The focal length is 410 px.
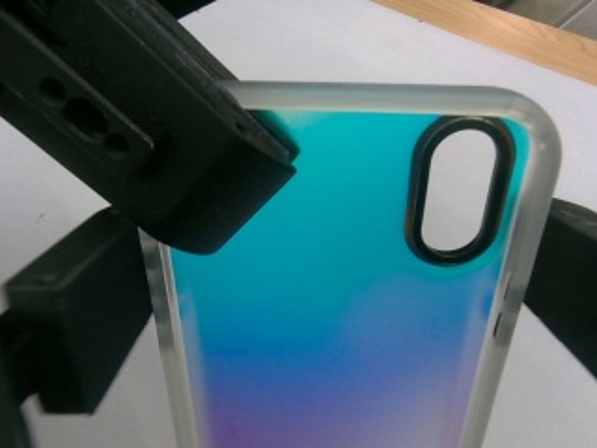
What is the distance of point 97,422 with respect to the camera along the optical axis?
0.659 feet

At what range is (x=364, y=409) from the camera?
93mm

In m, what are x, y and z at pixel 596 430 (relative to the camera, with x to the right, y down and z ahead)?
(0.132, 0.091, 0.175)

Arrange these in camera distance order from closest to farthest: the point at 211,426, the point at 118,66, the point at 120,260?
the point at 118,66 → the point at 120,260 → the point at 211,426

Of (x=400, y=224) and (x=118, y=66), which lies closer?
(x=118, y=66)

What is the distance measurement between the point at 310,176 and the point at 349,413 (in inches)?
2.27

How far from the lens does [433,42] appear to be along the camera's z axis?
362mm

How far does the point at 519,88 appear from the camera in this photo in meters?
0.316

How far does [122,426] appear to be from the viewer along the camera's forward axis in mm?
199

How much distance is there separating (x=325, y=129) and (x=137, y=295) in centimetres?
4.6

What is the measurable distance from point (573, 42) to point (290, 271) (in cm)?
43.9

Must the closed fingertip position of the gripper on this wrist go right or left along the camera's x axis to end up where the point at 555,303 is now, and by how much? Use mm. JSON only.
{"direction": "right", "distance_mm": 37}

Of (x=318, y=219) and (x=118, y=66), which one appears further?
(x=318, y=219)

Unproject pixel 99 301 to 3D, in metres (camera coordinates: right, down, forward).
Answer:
(-0.032, 0.013, 0.067)

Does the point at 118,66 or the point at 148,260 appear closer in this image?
the point at 118,66

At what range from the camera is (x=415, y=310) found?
79 mm

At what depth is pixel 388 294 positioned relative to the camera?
78 millimetres

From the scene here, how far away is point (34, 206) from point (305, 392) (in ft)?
0.918

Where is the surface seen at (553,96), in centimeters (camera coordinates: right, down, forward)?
(19.7, -9.9, 30.7)

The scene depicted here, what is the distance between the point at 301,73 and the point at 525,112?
0.315 metres

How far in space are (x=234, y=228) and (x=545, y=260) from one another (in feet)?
0.195

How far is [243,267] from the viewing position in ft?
0.258

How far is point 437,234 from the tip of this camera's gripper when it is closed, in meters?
0.152

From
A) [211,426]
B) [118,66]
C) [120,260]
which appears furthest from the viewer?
[211,426]

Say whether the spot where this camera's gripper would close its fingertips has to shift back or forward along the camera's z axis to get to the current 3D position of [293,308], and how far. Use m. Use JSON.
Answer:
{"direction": "back", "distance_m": 0.030}

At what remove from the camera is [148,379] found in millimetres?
211

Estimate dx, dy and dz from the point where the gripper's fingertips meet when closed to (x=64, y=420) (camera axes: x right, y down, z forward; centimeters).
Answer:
(-12.8, 9.2, 9.1)
